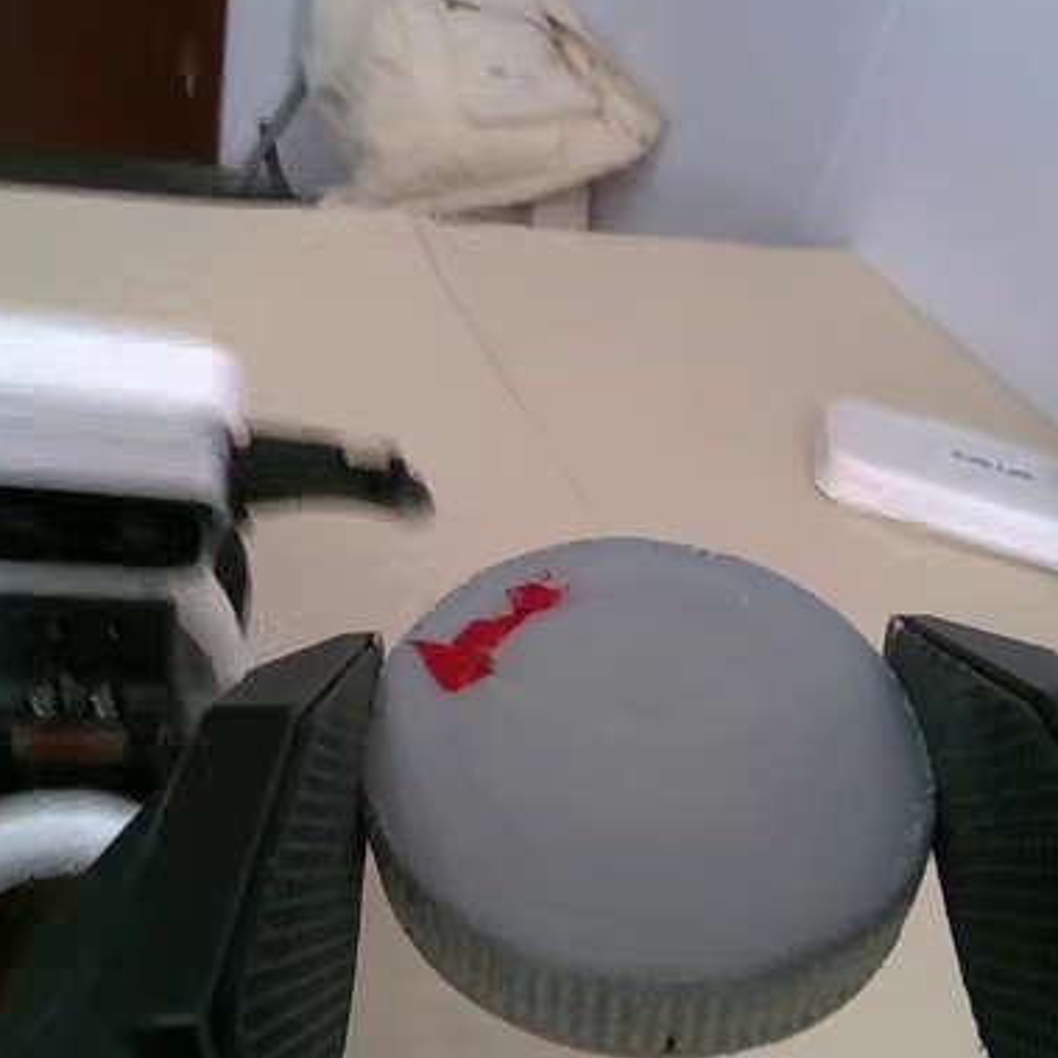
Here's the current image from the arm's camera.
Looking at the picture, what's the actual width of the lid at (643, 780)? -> 4.6 cm or so.
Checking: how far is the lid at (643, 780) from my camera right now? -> Its depth is about 8.9 cm.
